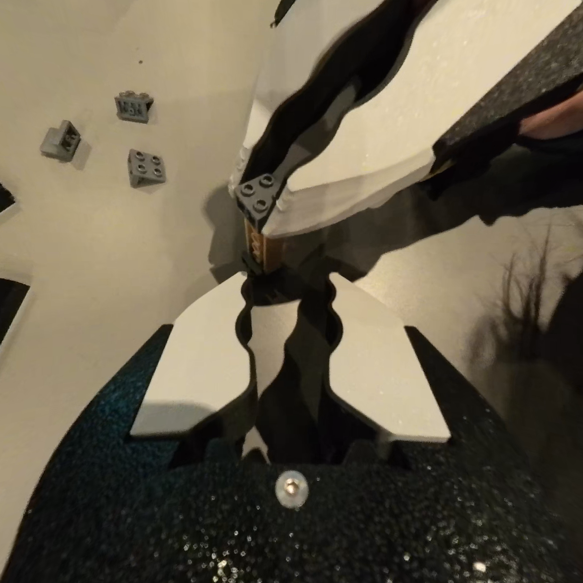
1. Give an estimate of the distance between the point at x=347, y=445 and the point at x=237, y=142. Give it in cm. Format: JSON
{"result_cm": 16.9}
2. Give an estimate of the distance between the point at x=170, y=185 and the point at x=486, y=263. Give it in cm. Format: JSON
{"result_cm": 18.8}
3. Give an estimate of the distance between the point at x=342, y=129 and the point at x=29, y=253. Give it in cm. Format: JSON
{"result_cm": 16.0}
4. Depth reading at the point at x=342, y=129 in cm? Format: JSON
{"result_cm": 8.1}
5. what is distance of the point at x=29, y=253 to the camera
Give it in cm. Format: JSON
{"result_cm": 13.9}
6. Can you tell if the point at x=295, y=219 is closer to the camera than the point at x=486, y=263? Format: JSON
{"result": true}
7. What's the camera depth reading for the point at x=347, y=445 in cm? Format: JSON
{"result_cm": 7.5}
